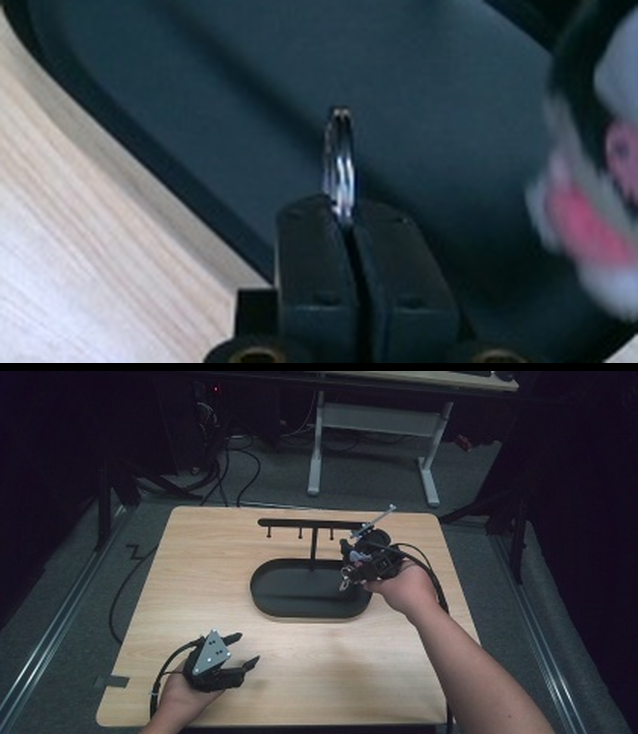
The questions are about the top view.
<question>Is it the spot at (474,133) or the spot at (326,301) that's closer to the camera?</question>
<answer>the spot at (326,301)</answer>
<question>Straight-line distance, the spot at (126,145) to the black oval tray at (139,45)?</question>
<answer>0.044 meters</answer>
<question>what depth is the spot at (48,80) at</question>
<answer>0.285 meters</answer>
